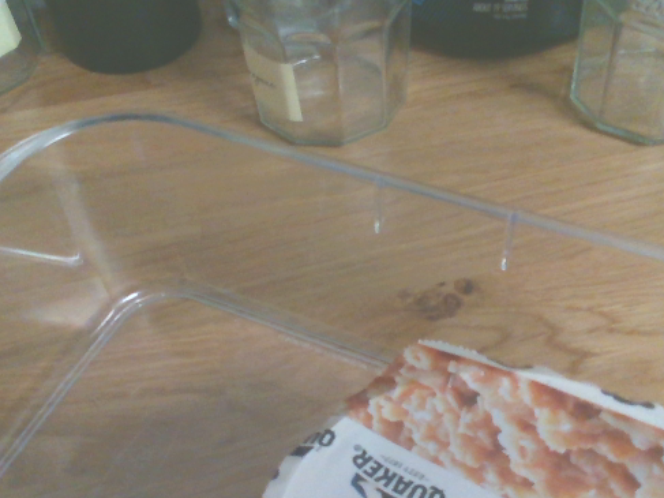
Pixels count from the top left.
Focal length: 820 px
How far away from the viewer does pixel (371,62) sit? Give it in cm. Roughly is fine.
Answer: 34 centimeters or so.
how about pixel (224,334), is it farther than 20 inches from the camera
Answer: Nope
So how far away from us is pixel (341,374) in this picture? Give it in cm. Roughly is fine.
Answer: About 29 centimeters.
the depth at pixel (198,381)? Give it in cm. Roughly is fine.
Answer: It's roughly 29 centimeters from the lens.
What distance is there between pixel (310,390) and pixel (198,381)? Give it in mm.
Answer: My estimate is 40 millimeters.
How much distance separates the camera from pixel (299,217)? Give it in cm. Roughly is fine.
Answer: That's 29 centimeters.
